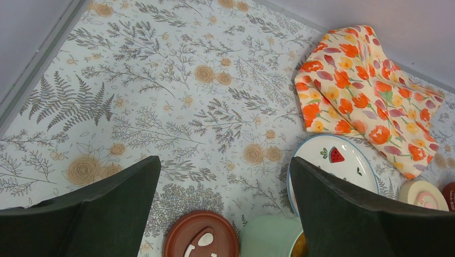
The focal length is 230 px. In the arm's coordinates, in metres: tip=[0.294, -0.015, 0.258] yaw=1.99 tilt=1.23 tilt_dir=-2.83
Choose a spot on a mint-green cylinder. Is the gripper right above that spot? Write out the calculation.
Mint-green cylinder: pixel (270, 232)
Spot straight below the gripper: (184, 191)
Error right in the image ≈ 0.105 m
Error up in the image ≈ -0.058 m
Image right, in the arm's axes = (cos(yaw), sin(yaw)) = (cos(1.99), sin(1.99)) = (-0.407, 0.913)
Image up, in the arm's axes = (-sin(yaw), cos(yaw)) = (-0.913, -0.407)
Move = error right * image right + error up * image up = 0.105 * (-0.407, 0.913) + (-0.058) * (-0.913, -0.407) = (0.010, 0.119) m
Goal = tip + move = (0.294, -0.015) + (0.010, 0.119) = (0.304, 0.104) m
Length of the move = sqrt(0.010^2 + 0.119^2) = 0.119 m
Lined up (within 0.02 m)? 0.119 >= 0.02, so no
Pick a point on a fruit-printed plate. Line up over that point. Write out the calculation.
Fruit-printed plate: pixel (326, 150)
Spot straight below the gripper: (184, 191)
Error right in the image ≈ 0.279 m
Error up in the image ≈ 0.087 m
Image right, in the arm's axes = (cos(yaw), sin(yaw)) = (cos(1.99), sin(1.99)) = (-0.407, 0.913)
Image up, in the arm's axes = (-sin(yaw), cos(yaw)) = (-0.913, -0.407)
Move = error right * image right + error up * image up = 0.279 * (-0.407, 0.913) + 0.087 * (-0.913, -0.407) = (-0.193, 0.219) m
Goal = tip + move = (0.294, -0.015) + (-0.193, 0.219) = (0.101, 0.204) m
Length of the move = sqrt((-0.193)^2 + 0.219^2) = 0.292 m
Lined up to begin with (within 0.02 m)? 0.292 >= 0.02, so no
